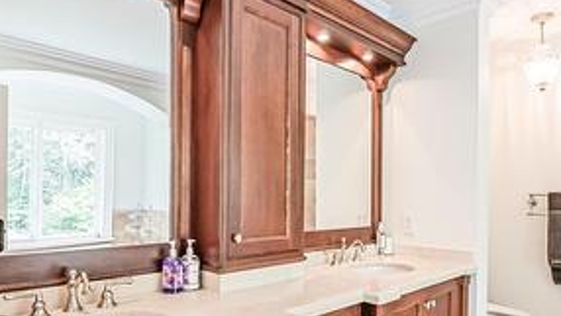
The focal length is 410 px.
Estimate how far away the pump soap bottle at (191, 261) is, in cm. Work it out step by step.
Edge pixels: (189, 238), (193, 290)
Actual span ~ 21.2 cm
Span in pixels = sqrt((193 - 189)**2 + (290 - 238)**2) = 52 px
Depth = focal length * actual span / span in pixels = 410 * 21.2 / 52 = 167.2 cm
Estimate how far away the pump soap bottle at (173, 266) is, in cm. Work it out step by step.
Edge pixels: (172, 240), (172, 293)
Actual span ~ 21.0 cm
Span in pixels = 293 - 240 = 53 px
Depth = focal length * actual span / span in pixels = 410 * 21.0 / 53 = 162.5 cm
